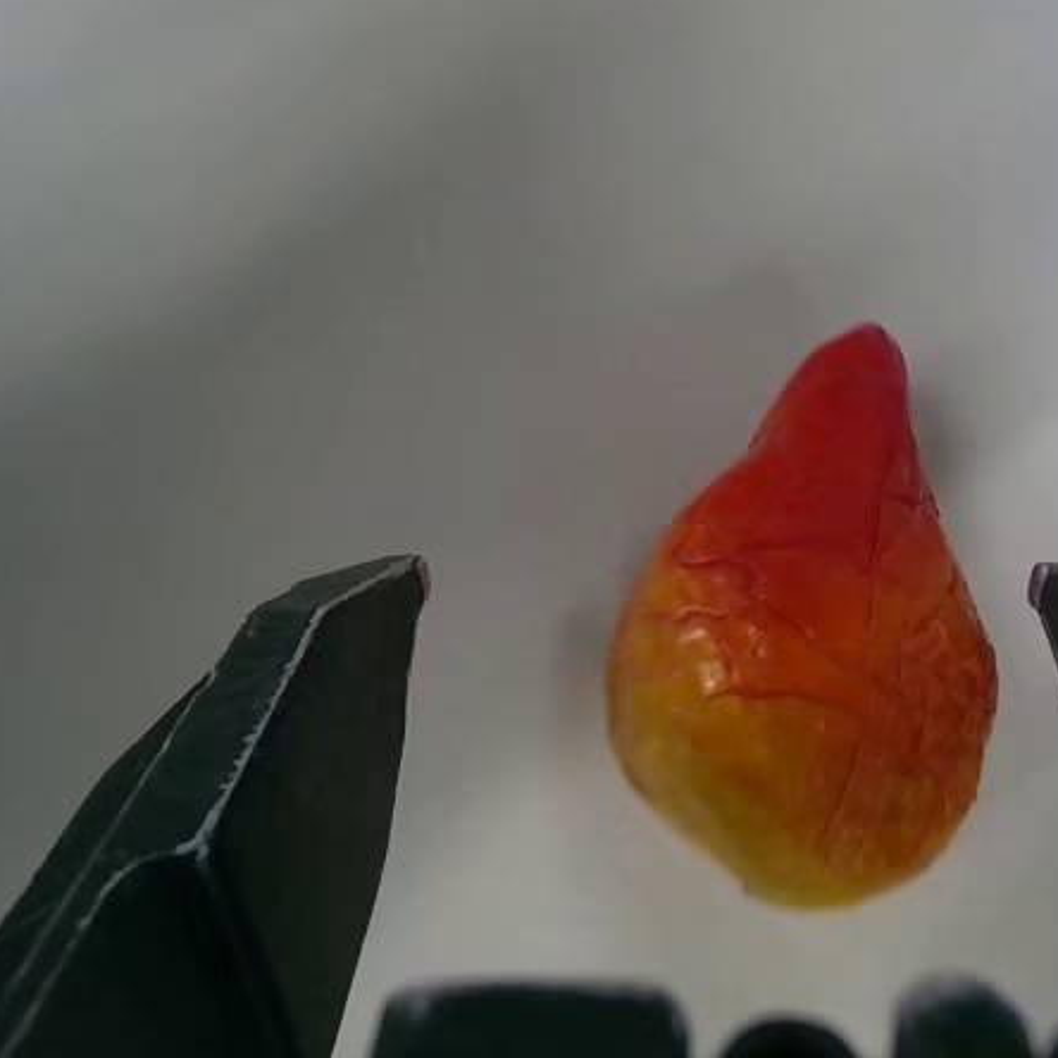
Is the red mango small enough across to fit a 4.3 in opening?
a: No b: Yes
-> b
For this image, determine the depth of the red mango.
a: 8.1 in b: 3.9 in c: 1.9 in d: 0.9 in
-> b
